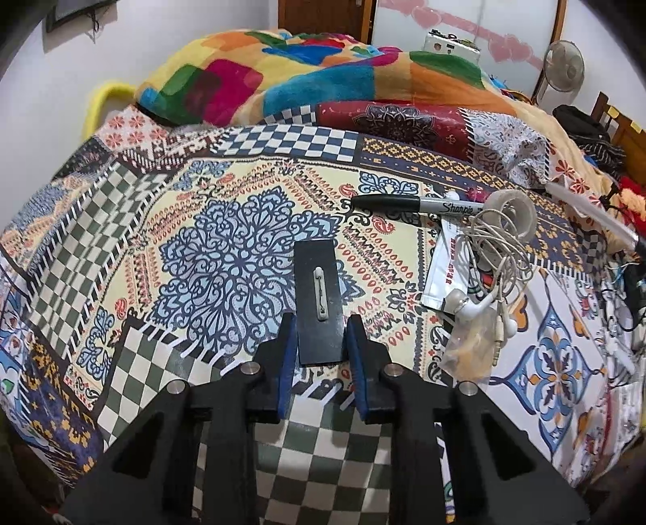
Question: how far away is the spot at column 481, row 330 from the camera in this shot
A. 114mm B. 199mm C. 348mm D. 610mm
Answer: A. 114mm

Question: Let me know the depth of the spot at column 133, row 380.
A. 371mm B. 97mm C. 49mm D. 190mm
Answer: B. 97mm

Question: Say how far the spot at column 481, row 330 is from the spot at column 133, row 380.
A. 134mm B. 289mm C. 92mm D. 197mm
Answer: D. 197mm

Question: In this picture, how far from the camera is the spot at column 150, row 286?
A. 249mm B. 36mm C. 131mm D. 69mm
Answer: C. 131mm

